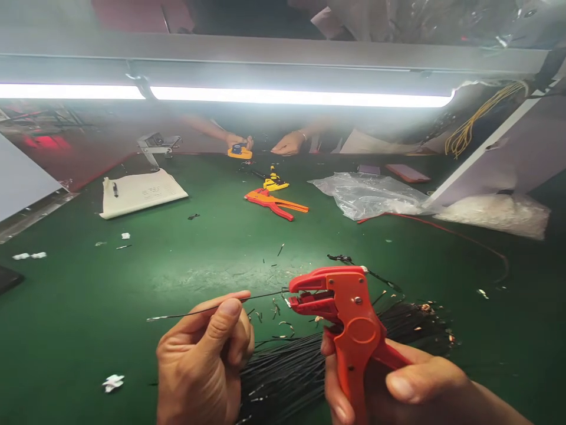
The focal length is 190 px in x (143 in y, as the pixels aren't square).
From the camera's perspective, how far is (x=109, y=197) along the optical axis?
49.2 centimetres

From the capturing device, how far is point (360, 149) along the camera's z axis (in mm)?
1008

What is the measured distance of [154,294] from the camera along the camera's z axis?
0.29m

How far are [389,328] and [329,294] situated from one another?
185 millimetres

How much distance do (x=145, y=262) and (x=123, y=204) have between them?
24.1 centimetres

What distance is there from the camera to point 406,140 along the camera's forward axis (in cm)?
88.2

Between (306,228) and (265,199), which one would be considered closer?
(306,228)

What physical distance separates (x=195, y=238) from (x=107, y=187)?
0.39m

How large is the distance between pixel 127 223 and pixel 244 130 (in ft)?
1.82

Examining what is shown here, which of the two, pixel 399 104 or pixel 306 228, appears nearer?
pixel 399 104

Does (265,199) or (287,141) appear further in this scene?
(287,141)

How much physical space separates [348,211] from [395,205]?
14.3cm

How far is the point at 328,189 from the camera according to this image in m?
0.52

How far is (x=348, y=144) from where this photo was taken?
3.433ft

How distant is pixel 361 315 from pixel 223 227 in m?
0.34

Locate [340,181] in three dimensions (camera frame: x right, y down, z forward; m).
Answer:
(0.161, -0.116, 0.523)

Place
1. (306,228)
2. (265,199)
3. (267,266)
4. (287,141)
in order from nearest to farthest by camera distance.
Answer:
(267,266), (306,228), (265,199), (287,141)

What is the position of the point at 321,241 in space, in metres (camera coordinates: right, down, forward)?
(0.080, 0.082, 0.394)

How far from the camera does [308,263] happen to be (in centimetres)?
34.8

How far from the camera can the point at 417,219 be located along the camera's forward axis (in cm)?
45.9

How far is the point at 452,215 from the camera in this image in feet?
1.51

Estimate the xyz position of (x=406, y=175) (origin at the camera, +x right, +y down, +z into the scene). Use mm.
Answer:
(440, -177, 669)

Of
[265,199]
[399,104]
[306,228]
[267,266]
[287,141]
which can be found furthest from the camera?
[287,141]
